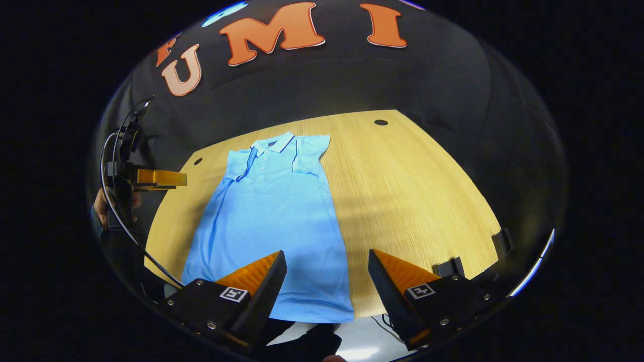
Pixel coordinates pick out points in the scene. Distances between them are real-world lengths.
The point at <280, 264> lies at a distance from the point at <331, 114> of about 68.2 centimetres.
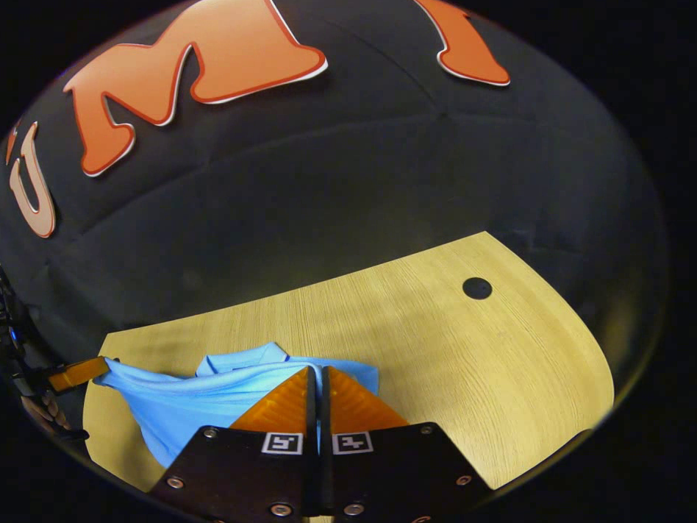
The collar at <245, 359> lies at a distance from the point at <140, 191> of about 32.5 centimetres.
